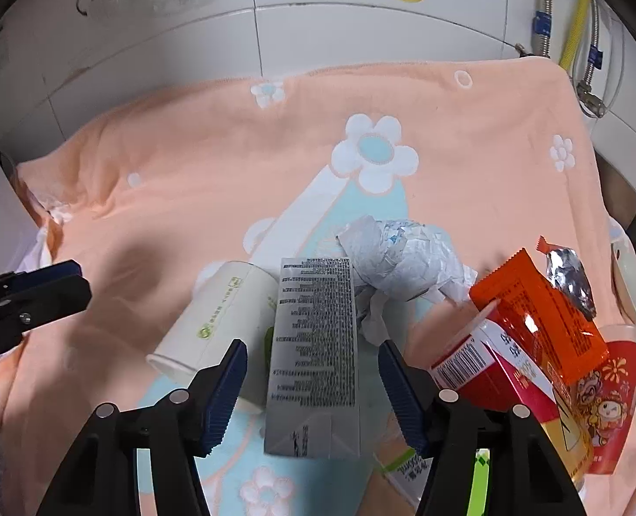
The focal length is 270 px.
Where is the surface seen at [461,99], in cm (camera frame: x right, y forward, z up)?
(17.4, 24.9, 19.6)

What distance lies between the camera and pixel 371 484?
0.393 feet

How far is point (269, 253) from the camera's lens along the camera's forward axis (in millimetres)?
246

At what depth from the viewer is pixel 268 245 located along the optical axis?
0.252 m

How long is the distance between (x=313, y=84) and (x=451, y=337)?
0.942ft

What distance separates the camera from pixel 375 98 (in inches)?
10.32

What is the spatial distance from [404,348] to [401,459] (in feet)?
0.299

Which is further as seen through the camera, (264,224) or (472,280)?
(264,224)

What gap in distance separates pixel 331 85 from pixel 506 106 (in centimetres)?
21.8

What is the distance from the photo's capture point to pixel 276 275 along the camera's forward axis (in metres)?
0.228

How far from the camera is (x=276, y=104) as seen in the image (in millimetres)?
256

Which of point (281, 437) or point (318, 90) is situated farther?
point (318, 90)

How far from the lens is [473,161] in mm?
265

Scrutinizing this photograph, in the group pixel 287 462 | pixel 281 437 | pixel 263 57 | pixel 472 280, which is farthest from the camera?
pixel 263 57

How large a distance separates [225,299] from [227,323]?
0.016 meters

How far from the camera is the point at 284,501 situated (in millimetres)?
113

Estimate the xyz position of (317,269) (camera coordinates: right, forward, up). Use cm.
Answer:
(0.0, 14.7, -0.6)

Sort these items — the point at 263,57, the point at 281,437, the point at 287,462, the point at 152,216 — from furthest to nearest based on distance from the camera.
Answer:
the point at 152,216, the point at 263,57, the point at 287,462, the point at 281,437

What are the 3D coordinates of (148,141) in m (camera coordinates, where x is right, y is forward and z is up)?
(-0.210, 0.265, 0.151)

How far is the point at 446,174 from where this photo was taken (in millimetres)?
277

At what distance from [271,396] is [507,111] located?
37.4 centimetres

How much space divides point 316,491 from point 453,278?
0.174 meters

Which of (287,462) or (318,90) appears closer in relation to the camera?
(287,462)
